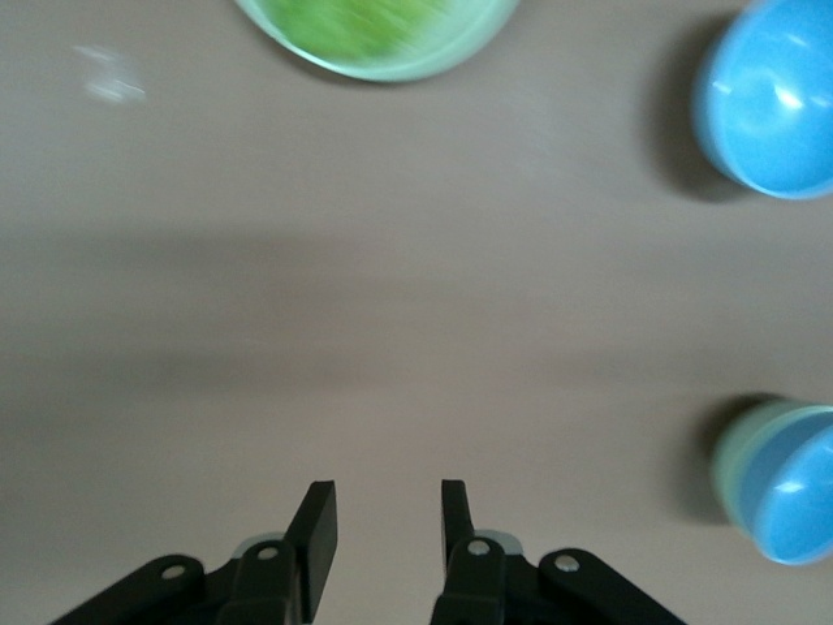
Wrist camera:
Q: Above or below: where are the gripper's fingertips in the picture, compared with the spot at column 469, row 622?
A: above
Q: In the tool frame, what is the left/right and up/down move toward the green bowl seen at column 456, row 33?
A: right: 3.3 cm, up: 23.2 cm
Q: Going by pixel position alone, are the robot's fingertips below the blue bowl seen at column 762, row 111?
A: yes
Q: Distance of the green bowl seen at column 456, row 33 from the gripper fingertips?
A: ~29.6 cm
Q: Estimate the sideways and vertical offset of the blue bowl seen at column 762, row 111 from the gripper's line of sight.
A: right: 25.8 cm, up: 19.4 cm
